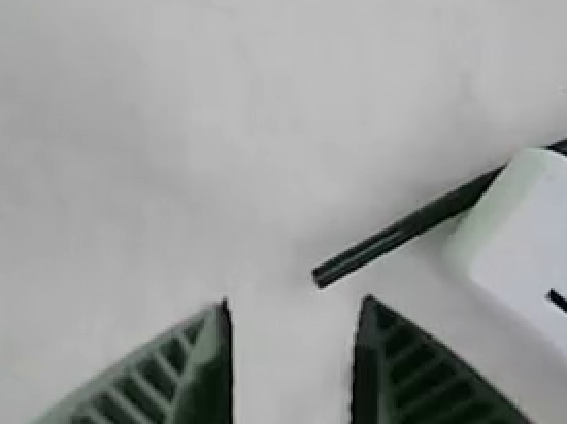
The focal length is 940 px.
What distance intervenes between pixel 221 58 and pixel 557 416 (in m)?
0.091

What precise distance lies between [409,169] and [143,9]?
5.8cm

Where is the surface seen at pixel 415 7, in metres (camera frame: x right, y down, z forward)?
(0.024, -0.038, 0.172)

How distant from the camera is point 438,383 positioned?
0.113 meters

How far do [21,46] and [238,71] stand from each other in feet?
0.133

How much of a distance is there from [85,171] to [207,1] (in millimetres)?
39

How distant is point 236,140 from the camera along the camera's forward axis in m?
0.174

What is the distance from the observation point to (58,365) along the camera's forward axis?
0.578ft

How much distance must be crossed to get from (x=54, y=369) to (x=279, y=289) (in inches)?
1.75

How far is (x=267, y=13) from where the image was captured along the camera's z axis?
172 millimetres

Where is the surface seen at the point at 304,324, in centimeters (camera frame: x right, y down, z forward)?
(0.4, 2.1, 17.6)

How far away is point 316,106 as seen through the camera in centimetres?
17.3

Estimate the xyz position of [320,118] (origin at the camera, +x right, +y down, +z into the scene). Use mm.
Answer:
(7, -17, 173)

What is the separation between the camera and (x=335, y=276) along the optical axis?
17.1cm

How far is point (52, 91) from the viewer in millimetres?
173

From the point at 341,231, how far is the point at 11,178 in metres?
0.062

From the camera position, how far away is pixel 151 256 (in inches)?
6.89

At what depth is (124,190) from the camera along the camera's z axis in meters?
0.174
